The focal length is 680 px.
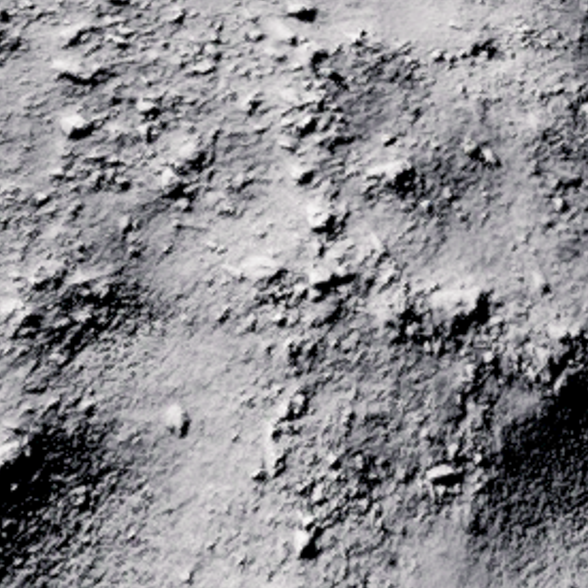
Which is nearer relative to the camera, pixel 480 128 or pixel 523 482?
pixel 523 482

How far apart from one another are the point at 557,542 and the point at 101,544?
3.33 feet

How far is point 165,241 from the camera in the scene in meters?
1.71

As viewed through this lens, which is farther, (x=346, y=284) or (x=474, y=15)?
(x=474, y=15)

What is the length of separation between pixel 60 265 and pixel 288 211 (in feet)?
2.07

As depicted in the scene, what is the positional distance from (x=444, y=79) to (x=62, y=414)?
5.40ft

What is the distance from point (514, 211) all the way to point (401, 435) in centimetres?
83

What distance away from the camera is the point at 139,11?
78.2 inches

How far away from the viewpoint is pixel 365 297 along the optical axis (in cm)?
184

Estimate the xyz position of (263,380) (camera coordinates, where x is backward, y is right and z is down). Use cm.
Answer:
(-165, -8, 19)

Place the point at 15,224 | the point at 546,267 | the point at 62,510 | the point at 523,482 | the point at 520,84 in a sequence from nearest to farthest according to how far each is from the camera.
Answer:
the point at 62,510 < the point at 15,224 < the point at 523,482 < the point at 546,267 < the point at 520,84

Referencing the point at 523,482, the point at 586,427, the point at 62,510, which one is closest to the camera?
the point at 62,510

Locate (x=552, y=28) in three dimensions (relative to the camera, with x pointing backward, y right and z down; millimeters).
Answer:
(-2656, 1009, -1049)

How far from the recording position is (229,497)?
1525mm

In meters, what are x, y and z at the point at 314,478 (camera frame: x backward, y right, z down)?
(-1.61, 0.03, 0.38)

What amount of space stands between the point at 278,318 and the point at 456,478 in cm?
53

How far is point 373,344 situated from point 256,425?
378 mm

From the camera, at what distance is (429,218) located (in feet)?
6.66

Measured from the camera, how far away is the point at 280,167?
193 centimetres

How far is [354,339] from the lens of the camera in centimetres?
178

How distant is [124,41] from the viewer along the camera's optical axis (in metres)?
1.92

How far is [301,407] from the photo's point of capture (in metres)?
1.66

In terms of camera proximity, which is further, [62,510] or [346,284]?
[346,284]
